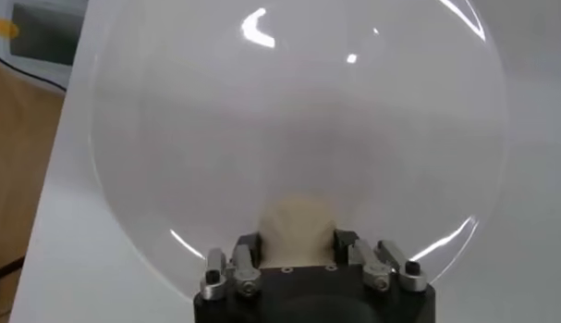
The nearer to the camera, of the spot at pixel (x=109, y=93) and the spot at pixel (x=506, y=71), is the spot at pixel (x=109, y=93).
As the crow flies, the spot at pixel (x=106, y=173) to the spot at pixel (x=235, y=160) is 94 millimetres.
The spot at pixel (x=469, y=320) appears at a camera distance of 249 millimetres.
